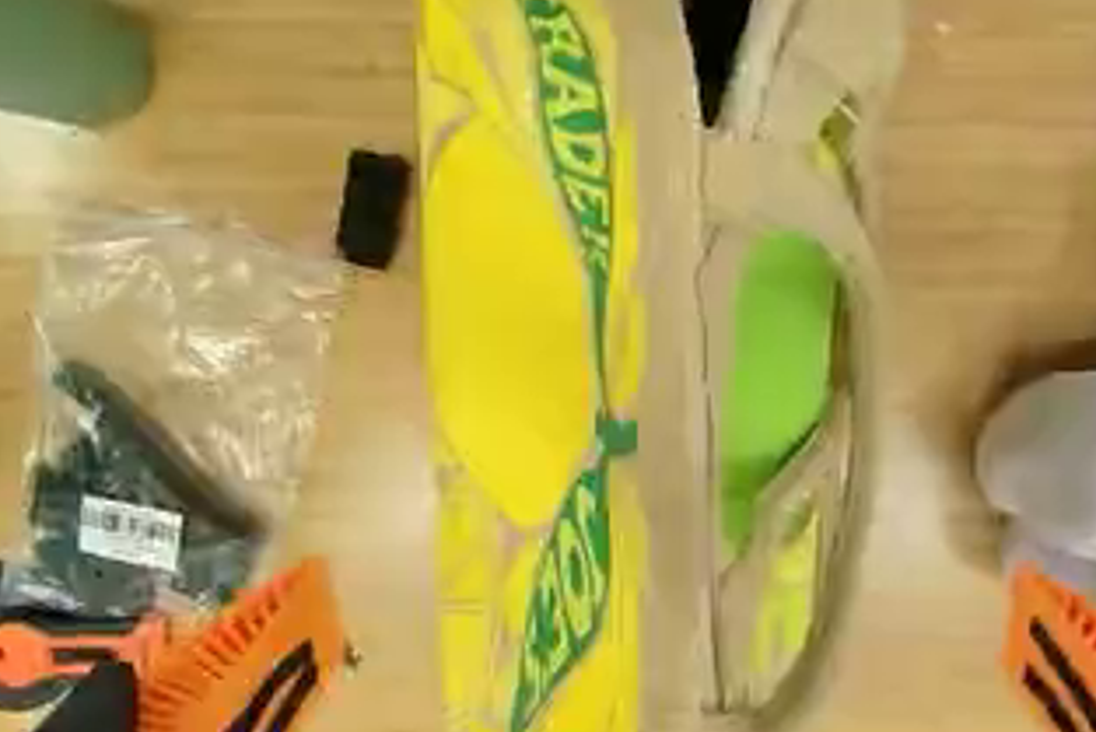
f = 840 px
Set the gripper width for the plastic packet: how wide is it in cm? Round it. 15 centimetres.
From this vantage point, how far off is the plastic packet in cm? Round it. 47 centimetres.
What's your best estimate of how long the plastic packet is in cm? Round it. 23 centimetres.
